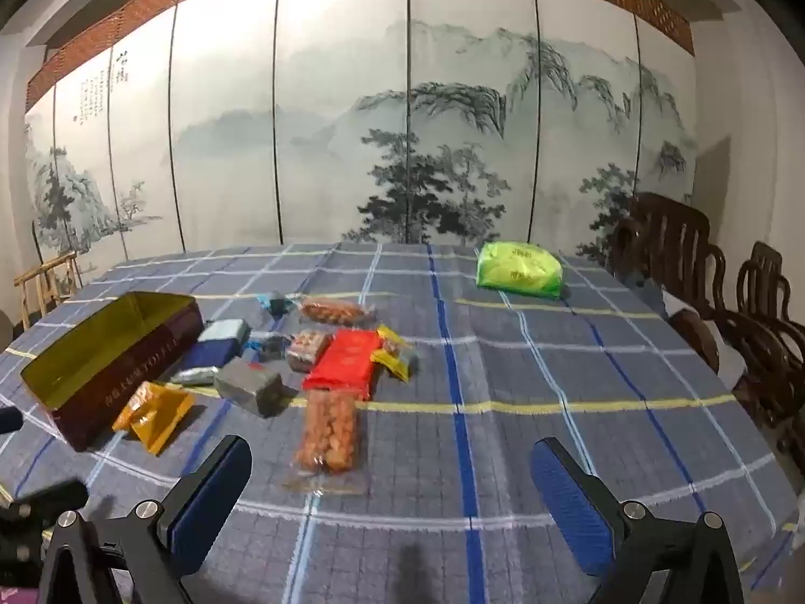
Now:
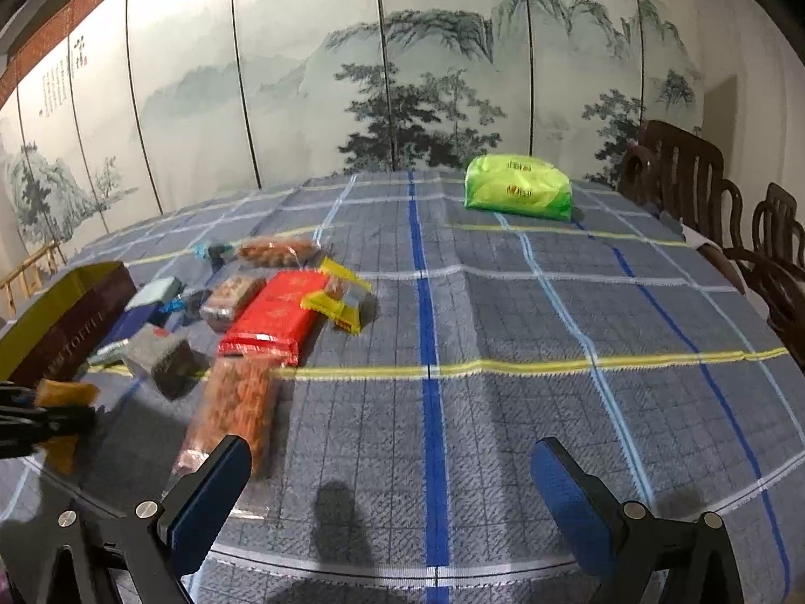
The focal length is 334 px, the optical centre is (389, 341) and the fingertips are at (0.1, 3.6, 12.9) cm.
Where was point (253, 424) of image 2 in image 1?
[349, 436]
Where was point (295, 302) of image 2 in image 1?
[361, 355]
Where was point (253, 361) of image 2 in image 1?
[342, 394]
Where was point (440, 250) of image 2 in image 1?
[459, 323]
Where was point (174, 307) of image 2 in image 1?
[250, 345]
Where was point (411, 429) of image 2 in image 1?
[449, 441]
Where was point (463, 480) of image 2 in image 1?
[482, 471]
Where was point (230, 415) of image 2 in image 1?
[328, 429]
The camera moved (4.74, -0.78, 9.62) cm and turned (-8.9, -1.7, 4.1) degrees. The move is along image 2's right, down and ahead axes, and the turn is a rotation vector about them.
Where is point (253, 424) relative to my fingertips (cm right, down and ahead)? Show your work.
In image 1: (349, 436)
Lens distortion: too large to triangulate
Depth by eye ≈ 14.8 cm
Right of the camera ≈ -6.5 cm
Down from the camera ≈ 4.0 cm
Offset = (right, down, depth) − fingertips = (-6.5, 4.0, 14.8) − (0.1, 3.6, 12.9) = (-6.6, 0.4, 1.9) cm
Between the fingers? no
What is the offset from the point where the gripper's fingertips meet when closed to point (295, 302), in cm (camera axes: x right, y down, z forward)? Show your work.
In image 1: (361, 355)
Lens distortion: small
Corrected for the turn = (361, 355) rotated by (8.9, 1.7, -4.1) degrees = (370, 305)
Shift in x = 370 − 295 = 75 px
Pixels from centre = 370 − 389 = -19 px
Depth = (focal length × move right − pixels from centre × move ahead) ÷ shift = (334 × 4.74 − (-19) × 9.62) ÷ 75 = (1583.16 − (-182.78)) ÷ 75 = 1765.94 ÷ 75 = 23.5 cm
Right of the camera ≈ -6.8 cm
Down from the camera ≈ -2.8 cm
Offset = (right, down, depth) − fingertips = (-6.8, -2.8, 23.5) − (0.1, 3.6, 12.9) = (-6.9, -6.4, 10.6) cm
Between the fingers? no
